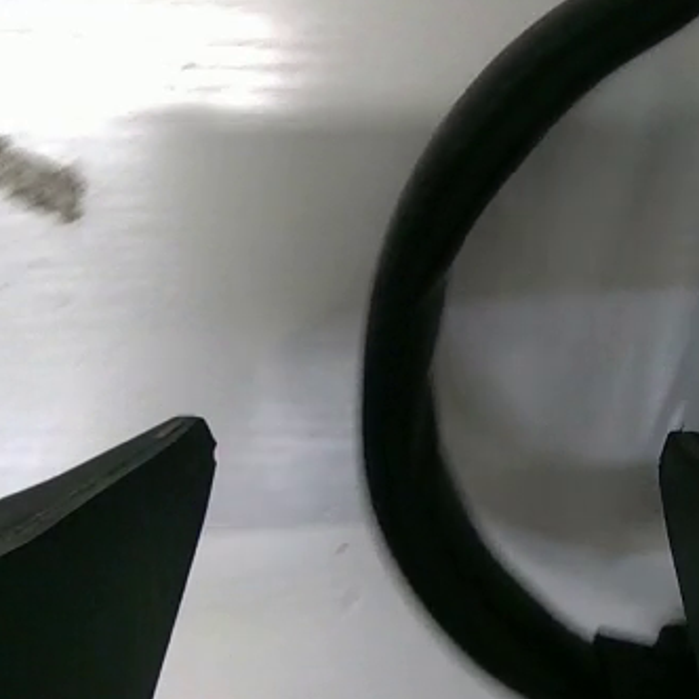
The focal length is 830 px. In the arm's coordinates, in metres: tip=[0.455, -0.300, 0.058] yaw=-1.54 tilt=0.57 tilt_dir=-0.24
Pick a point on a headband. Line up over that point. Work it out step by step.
Headband: at (403, 363)
Where the gripper would land: (430, 437)
Error right in the image ≈ -0.005 m
Error up in the image ≈ 0.015 m
Image right, in the arm's axes = (cos(yaw), sin(yaw)) = (cos(-1.54), sin(-1.54)) = (0.031, -1.000)
Image up, in the arm's axes = (-sin(yaw), cos(yaw)) = (1.000, 0.031)
Move = error right × image right + error up × image up = -0.005 × (0.031, -1.000) + 0.015 × (1.000, 0.031) = (0.015, 0.005) m
Goal = tip + move = (0.455, -0.300) + (0.015, 0.005) = (0.470, -0.295) m
Distance to move = √(0.015² + 0.005²) = 0.016 m
Already lined up (within 0.02 m)? 0.016 < 0.02, so yes
